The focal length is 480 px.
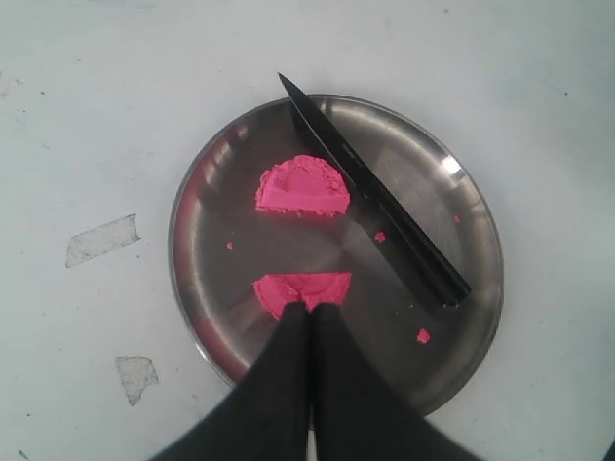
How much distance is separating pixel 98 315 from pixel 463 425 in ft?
0.874

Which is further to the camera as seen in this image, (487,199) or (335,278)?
(487,199)

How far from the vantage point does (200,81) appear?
39.6 cm

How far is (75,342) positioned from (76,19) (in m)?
0.259

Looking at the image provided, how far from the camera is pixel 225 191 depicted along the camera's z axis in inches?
14.39

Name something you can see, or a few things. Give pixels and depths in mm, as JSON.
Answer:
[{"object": "knife", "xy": [374, 198], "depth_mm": 383}]

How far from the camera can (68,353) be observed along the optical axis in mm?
310

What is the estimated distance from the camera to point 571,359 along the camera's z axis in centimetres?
39.4

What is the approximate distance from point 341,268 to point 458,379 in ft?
0.379

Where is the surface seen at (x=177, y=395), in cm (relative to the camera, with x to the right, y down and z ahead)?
(-8.4, 10.7, 31.8)

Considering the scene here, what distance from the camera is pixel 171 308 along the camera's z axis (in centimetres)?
33.3

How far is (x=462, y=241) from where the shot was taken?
40.1cm

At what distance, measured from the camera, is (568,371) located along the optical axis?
389 millimetres

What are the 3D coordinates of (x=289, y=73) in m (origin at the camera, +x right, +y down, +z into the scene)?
(-0.016, -0.139, 0.420)

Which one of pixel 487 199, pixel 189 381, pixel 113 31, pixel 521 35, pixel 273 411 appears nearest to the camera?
pixel 273 411

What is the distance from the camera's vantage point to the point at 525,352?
38.6 centimetres

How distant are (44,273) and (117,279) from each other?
46mm

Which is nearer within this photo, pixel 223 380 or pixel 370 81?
pixel 223 380
